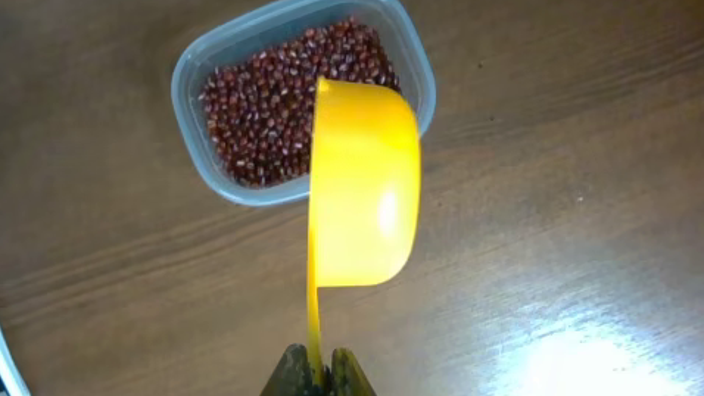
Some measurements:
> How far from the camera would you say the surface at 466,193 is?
around 0.381 metres
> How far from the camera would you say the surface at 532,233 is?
around 0.383 metres
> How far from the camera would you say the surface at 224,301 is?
around 0.367 metres
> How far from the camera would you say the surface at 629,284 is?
around 0.386 metres
